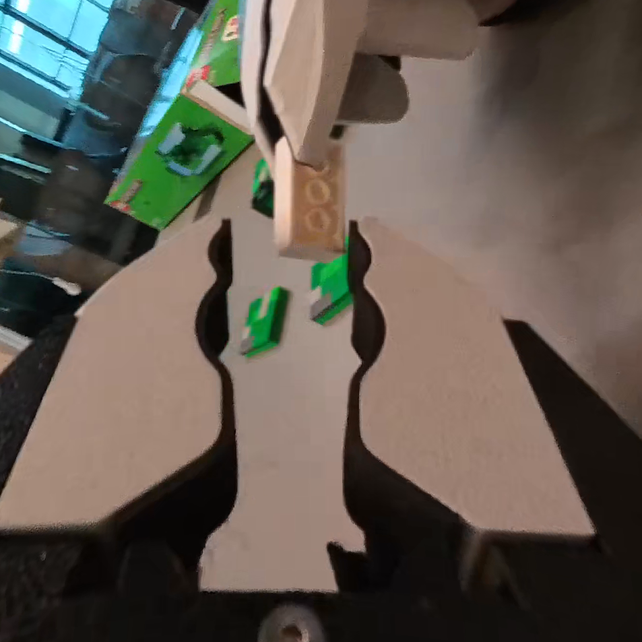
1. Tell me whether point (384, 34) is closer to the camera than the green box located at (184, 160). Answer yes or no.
Yes
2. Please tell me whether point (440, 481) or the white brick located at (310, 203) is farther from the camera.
The white brick located at (310, 203)
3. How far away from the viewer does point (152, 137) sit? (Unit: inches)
About 19.2in
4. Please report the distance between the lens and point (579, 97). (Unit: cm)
About 16.7cm
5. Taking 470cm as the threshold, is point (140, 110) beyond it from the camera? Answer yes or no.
No
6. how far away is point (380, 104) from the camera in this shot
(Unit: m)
About 0.178m
